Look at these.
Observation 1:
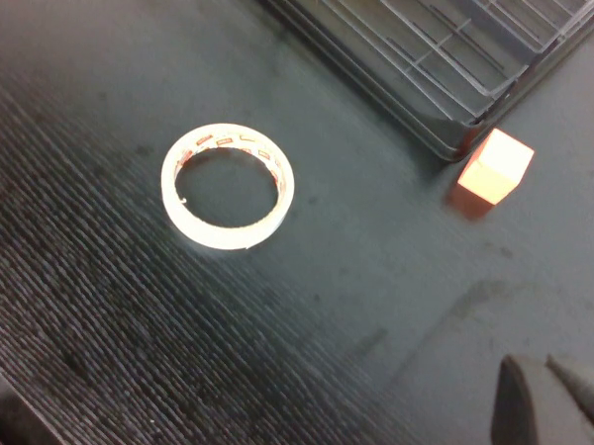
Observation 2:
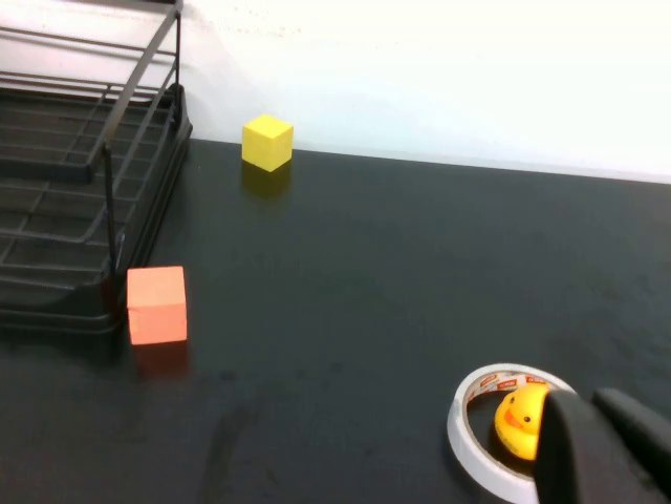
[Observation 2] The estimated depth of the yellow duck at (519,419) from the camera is 38 cm.
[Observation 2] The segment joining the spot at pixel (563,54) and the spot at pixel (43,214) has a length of 47 cm.
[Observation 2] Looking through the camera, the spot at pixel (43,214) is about 50 cm away.
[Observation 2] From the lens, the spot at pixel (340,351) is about 44 cm away.
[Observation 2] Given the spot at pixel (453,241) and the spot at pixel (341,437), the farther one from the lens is the spot at pixel (453,241).
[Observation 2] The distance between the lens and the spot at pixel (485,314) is 49 cm.
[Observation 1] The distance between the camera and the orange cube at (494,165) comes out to 46 cm.
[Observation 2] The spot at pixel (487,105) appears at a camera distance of 62 cm.
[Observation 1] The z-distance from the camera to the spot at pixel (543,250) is 47 cm.
